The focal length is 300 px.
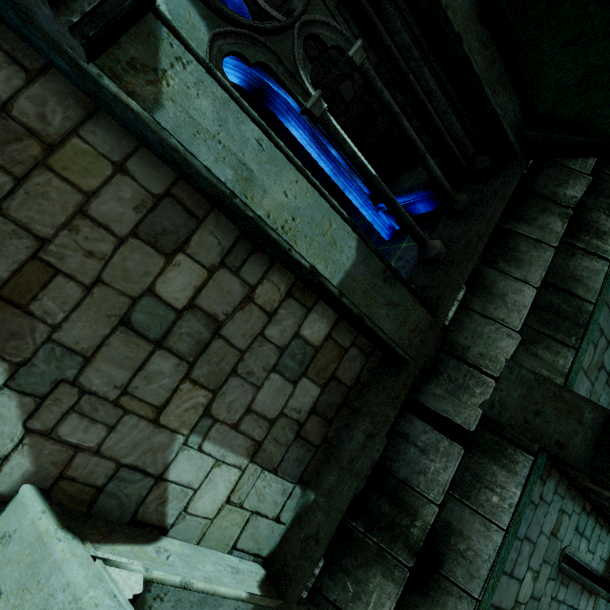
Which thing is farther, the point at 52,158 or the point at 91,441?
the point at 91,441

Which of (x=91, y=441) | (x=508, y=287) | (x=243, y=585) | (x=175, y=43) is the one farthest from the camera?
(x=508, y=287)

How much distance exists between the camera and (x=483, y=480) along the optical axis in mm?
3049

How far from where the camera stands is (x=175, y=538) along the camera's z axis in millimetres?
2652

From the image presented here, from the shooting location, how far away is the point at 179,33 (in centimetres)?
202

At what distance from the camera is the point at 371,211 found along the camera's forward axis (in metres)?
6.80

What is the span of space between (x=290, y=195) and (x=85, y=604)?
2900 millimetres

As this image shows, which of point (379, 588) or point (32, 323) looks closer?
point (32, 323)

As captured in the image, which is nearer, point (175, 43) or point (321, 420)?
point (175, 43)

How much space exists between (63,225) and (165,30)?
1468mm

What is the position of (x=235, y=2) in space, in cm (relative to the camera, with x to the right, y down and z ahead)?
(-106, -464, 467)

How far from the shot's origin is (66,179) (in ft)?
7.00

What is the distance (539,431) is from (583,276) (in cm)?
193

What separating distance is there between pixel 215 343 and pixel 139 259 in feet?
3.02

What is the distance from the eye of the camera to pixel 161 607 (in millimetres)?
2223

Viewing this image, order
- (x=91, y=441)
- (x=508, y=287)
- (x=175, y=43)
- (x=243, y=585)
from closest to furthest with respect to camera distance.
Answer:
1. (x=175, y=43)
2. (x=91, y=441)
3. (x=243, y=585)
4. (x=508, y=287)

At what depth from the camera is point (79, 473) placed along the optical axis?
229 cm

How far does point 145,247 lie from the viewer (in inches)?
94.0

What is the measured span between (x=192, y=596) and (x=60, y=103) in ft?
12.1

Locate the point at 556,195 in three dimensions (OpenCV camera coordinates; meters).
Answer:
(3.29, -1.43, 4.00)

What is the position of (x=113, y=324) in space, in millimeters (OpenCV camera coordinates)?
(-1460, 149, 2330)

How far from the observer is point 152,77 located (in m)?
1.98

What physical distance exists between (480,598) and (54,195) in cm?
482
